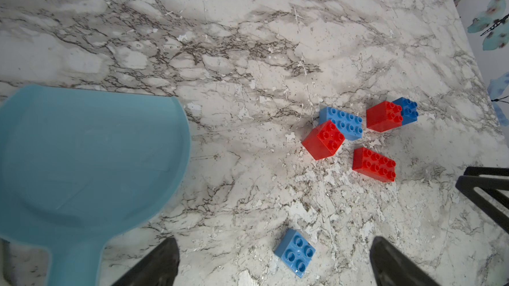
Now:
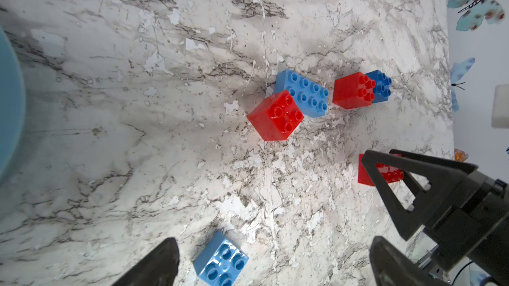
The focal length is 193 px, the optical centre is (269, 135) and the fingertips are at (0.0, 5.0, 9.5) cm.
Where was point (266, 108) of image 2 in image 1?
[315, 135]
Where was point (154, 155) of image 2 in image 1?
[245, 171]
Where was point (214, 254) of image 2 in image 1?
[290, 242]
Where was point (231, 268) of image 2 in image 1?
[303, 256]
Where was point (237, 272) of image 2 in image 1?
[308, 260]
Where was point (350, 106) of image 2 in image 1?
[383, 129]
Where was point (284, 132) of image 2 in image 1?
[332, 149]
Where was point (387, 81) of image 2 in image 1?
[412, 104]
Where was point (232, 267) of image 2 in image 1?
[304, 255]
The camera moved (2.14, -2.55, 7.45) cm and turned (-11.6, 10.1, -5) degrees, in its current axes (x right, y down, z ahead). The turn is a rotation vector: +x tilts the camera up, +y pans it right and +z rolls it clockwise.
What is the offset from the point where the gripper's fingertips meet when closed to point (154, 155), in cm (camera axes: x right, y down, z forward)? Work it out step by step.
Same point in image 1: (245, 171)
Lens distortion: small
Without the rotation = (245, 171) rotated by (11.6, -10.1, 5) degrees = (208, 128)
Disparity in x = 208 - 154 = 54 px
Pixels from centre = 208 - 269 = -61 px
Depth = (focal length * move right - pixels from centre * move ahead) / disparity = (193 * 2.14 - (-61) * 7.45) / 54 = (413.02 - (-454.45)) / 54 = 867.47 / 54 = 16.1 cm
Right of the camera: about -9.7 cm
Down from the camera: about 1.5 cm
From the fingertips = (right, down, depth) - fingertips = (-9.7, 1.5, 16.1) - (0.0, 5.0, 9.5) = (-9.7, -3.5, 6.6) cm
Between the fingers? no
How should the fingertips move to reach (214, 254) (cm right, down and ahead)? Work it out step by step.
Same point in image 1: (290, 242)
Lens distortion: small
Without the rotation = (290, 242) rotated by (11.6, -10.1, 5) degrees = (248, 195)
Disparity in y = 195 - 254 = -59 px
Pixels from centre = 195 - 135 = 60 px
Depth = (focal length * move down - pixels from centre * move ahead) / disparity = (193 * (-2.55) - 60 * 7.45) / (-59) = (-492.15 - 447) / (-59) = -939.15 / (-59) = 15.9 cm
Right of the camera: about -4.5 cm
Down from the camera: about 9.2 cm
From the fingertips = (right, down, depth) - fingertips = (-4.5, 9.2, 15.9) - (0.0, 5.0, 9.5) = (-4.5, 4.2, 6.4) cm
Between the fingers? no
